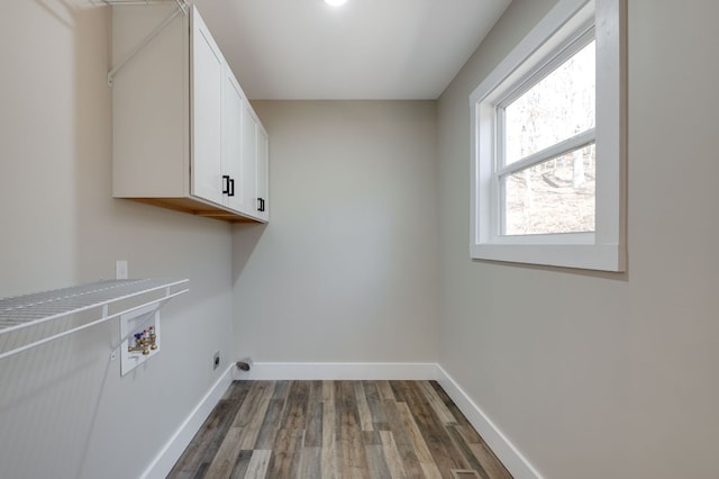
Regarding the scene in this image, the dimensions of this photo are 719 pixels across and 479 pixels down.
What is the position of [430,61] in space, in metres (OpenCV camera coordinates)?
(0.49, -1.23, 2.28)

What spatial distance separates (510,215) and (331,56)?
5.09 ft

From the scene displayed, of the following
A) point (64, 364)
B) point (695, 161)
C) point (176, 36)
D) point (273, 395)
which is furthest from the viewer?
point (273, 395)

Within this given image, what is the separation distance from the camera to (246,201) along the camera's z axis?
2.14 meters

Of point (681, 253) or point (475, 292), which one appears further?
point (475, 292)

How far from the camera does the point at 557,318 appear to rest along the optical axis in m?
1.40

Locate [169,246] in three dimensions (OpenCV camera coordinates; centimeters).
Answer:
(-99, 4, 172)

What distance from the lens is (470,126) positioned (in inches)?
87.8

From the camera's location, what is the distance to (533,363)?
157 cm

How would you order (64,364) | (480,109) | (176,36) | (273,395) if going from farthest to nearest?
(273,395)
(480,109)
(176,36)
(64,364)

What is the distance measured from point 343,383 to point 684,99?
2.66m

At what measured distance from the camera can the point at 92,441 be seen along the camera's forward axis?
47.0 inches

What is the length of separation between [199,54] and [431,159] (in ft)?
6.62

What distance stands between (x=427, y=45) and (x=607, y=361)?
1.95m

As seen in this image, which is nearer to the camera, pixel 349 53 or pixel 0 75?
pixel 0 75

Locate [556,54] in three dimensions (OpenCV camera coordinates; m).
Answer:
(0.91, -0.85, 1.52)

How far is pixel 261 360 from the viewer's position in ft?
9.38

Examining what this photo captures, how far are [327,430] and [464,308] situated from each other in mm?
1225

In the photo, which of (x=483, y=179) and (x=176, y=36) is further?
(x=483, y=179)

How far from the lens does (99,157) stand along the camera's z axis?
1.24m

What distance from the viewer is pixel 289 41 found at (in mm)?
2025

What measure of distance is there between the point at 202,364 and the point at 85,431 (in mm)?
1076

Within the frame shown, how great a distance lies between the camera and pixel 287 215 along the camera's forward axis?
113 inches
